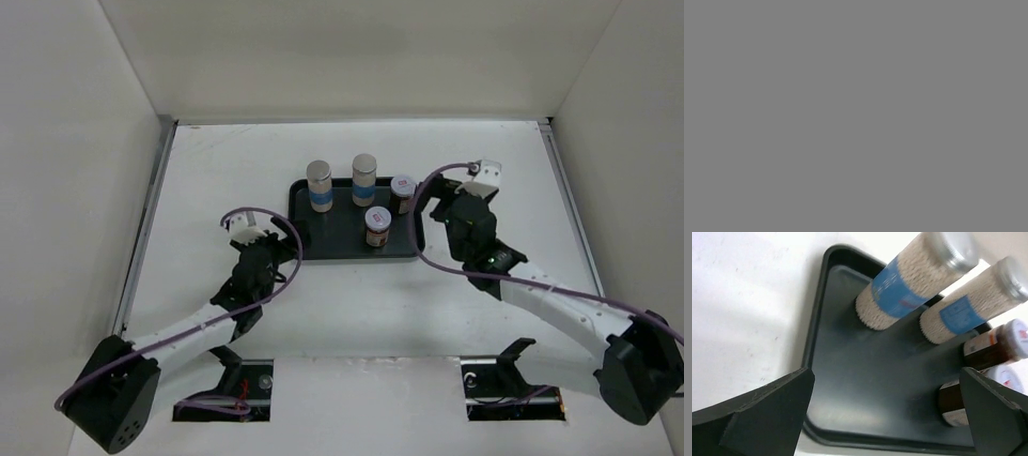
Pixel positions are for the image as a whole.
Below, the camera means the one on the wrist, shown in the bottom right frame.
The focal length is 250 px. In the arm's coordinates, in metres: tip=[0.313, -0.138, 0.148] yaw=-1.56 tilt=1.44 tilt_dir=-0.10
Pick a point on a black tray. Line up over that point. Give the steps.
Black tray: at (831, 374)
Spot straight below the gripper: (806, 415)
Gap right in the image ≈ 0.018 m
Gap up in the image ≈ 0.047 m
Image right, in the arm's axes = (cos(yaw), sin(yaw)) = (cos(-1.56), sin(-1.56)) = (0.011, -1.000)
Image up, in the arm's axes = (-sin(yaw), cos(yaw)) = (1.000, 0.011)
Move = gap right * image right + gap up * image up = 0.018 * (0.011, -1.000) + 0.047 * (1.000, 0.011) = (0.047, -0.017) m
Goal = tip + move = (0.313, -0.138) + (0.047, -0.017) = (0.360, -0.155) m
Length of the move = sqrt(0.047^2 + (-0.017)^2) = 0.050 m
Lined up already (within 0.02 m)? 0.050 >= 0.02, so no
